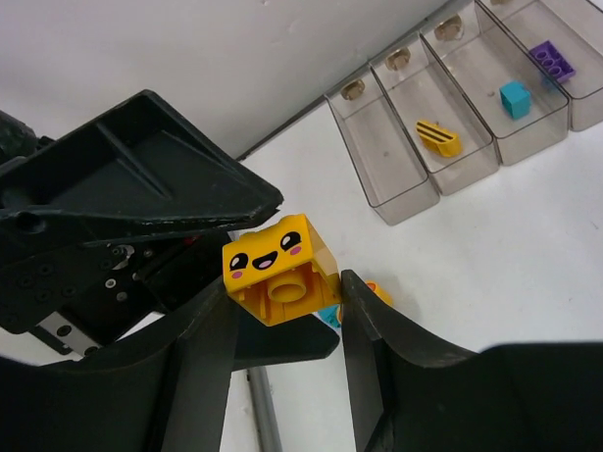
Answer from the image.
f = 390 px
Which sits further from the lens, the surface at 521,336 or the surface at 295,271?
The surface at 521,336.
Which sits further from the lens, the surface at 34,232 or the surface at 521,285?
The surface at 521,285.
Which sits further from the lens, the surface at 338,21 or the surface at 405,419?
The surface at 338,21.
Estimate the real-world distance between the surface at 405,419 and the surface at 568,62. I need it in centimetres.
Approx. 53.5 cm.
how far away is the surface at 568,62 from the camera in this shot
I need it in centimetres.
Approx. 44.7 cm.
